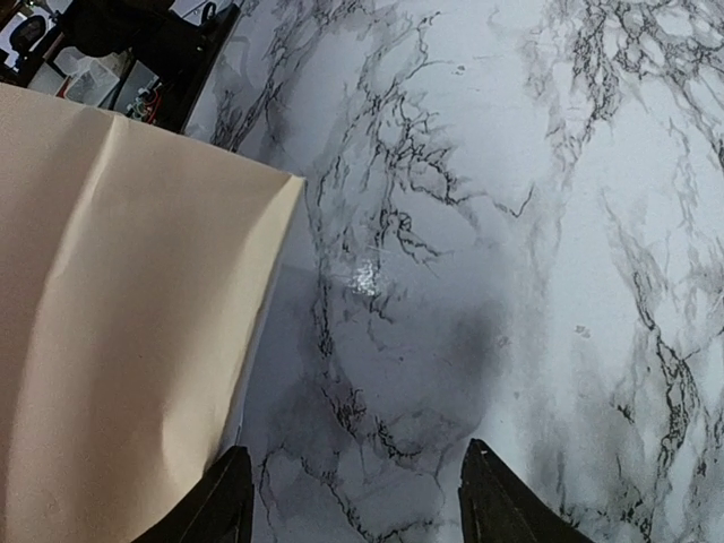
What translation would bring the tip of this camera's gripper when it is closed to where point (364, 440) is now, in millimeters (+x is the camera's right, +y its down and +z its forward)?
(3, 13, 45)

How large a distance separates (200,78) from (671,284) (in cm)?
39.3

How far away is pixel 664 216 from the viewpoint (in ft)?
0.368

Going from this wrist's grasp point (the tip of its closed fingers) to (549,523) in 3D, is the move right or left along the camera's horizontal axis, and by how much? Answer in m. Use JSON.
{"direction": "right", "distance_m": 0.035}

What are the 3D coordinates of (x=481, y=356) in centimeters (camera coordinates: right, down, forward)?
(4.5, 3.1, 13.0)

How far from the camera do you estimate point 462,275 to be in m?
0.145

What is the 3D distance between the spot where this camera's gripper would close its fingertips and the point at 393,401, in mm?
48

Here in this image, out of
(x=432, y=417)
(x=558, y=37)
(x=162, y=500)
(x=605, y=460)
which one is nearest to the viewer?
(x=162, y=500)

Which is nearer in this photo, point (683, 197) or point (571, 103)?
point (683, 197)

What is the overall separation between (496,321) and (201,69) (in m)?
0.357

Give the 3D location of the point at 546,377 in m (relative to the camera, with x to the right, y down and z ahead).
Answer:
(0.065, 0.036, 0.117)

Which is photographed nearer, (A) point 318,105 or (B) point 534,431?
(B) point 534,431

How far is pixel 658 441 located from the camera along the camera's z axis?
3.53 inches

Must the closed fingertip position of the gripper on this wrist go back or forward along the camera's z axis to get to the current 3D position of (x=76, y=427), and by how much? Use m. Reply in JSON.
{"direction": "back", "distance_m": 0.023}

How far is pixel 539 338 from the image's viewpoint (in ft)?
0.403

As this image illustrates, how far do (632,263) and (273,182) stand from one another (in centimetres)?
12.3

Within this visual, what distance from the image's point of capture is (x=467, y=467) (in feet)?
0.294

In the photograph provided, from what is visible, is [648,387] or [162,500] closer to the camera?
[162,500]

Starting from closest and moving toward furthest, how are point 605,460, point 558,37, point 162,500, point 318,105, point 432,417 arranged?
point 162,500
point 605,460
point 432,417
point 558,37
point 318,105

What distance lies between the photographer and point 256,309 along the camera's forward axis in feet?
0.290

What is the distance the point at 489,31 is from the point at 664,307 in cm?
17.1

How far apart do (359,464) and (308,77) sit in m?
0.233

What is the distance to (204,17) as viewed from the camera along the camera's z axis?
0.415 metres

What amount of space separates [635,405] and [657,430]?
1.2 cm

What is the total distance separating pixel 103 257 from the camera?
0.262 ft

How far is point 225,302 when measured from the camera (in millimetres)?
86

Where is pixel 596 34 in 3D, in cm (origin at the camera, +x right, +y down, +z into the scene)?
(12.7, -12.2, 15.0)
